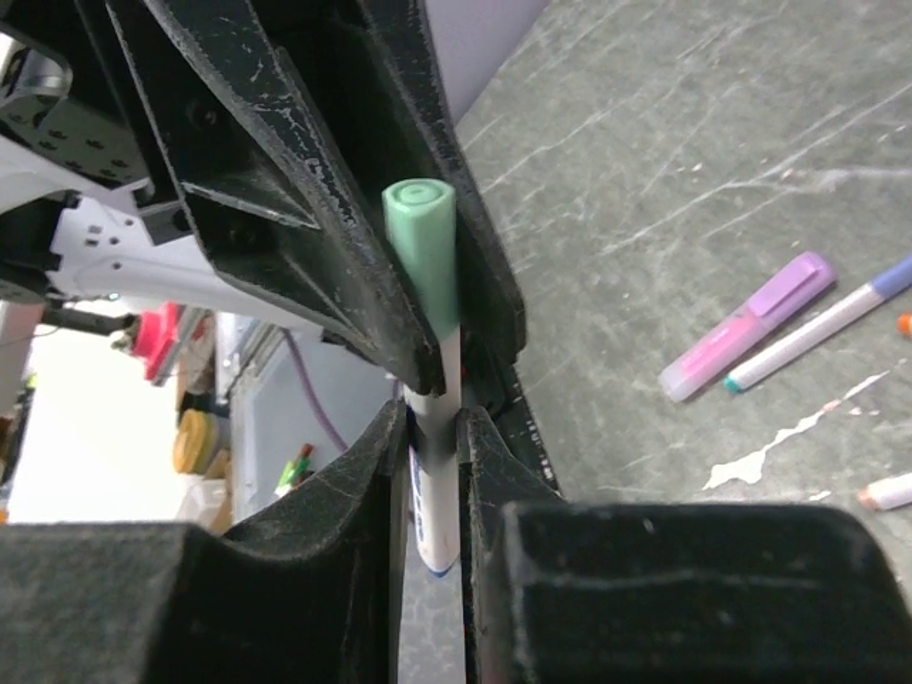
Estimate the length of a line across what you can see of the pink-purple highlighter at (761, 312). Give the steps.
Actual size ≈ 11.6 cm
Edges: (665, 389), (826, 261)
Size in the image = sqrt((826 - 665)^2 + (389 - 261)^2) = 206 px
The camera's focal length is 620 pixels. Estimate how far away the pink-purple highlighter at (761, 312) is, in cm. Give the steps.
Depth = focal length * actual size / size in the image = 620 * 11.6 / 206 = 34.9 cm
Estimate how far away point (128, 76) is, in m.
0.141
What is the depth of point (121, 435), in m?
2.842
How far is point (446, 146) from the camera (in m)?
0.121
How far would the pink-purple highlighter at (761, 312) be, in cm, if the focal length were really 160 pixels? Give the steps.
Depth = focal length * actual size / size in the image = 160 * 11.6 / 206 = 9.0 cm
